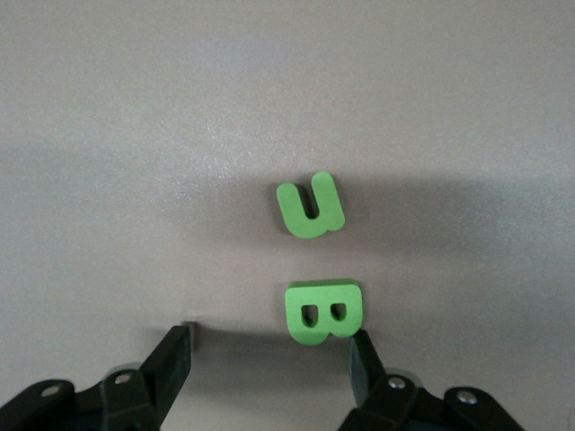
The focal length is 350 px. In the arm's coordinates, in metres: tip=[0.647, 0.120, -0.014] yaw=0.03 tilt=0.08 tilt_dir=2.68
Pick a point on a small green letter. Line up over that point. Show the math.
Small green letter: pixel (334, 300)
Going straight down, the gripper lands at: (268, 350)
Gap right in the picture ≈ 0.030 m
Gap up in the picture ≈ 0.030 m
Picture right, in the arm's axes = (cos(yaw), sin(yaw)) = (cos(0.03), sin(0.03)) = (1.000, 0.030)
Picture up, in the arm's axes = (-sin(yaw), cos(yaw)) = (-0.030, 1.000)
Move = gap right × picture right + gap up × picture up = 0.030 × (1.000, 0.030) + 0.030 × (-0.030, 1.000) = (0.029, 0.031) m
Goal = tip + move = (0.647, 0.120) + (0.029, 0.031) = (0.676, 0.151) m
Length of the move = √(0.029² + 0.031²) = 0.042 m
Lined up before the move (within 0.02 m)? 0.042 ≥ 0.02, so no
